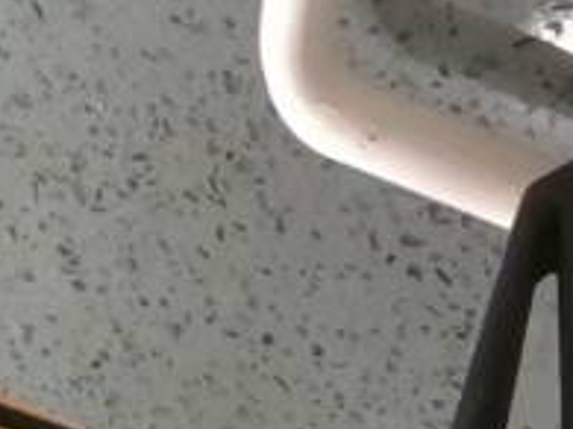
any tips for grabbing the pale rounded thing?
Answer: Close gently around a straight stretch of it, keeping the fingertips from scraping the surface underneath.
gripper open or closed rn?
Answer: can't tell, only part of it shows
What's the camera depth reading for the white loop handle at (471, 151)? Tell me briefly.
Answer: 14.4 centimeters or so.
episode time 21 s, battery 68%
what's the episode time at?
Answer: The episode time is 21 s.
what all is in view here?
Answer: A speckled grey surface, part of a white curved bar or rim, a black gripper part at the right edge, and a bit of something brown in the bottom left corner.
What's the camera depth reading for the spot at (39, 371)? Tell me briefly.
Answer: I'd estimate 26.1 centimeters.
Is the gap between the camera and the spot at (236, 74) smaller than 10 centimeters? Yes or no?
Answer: no
